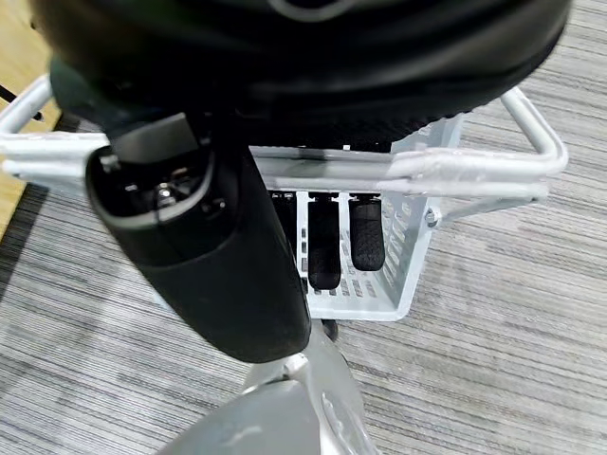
(1) For this image, is the camera closer to the surface at [124, 422] or not, when compared with the surface at [102, 217]? Format: JSON
Solution: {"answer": false}
(2) I want to know how far the surface at [354, 122] is from the camera. Measure in meters. Format: JSON
Solution: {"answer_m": 0.07}
(3) What is the range offset of the surface at [603, 228] behind the surface at [303, 167]? Measure in meters. Format: JSON
Solution: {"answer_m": 0.43}
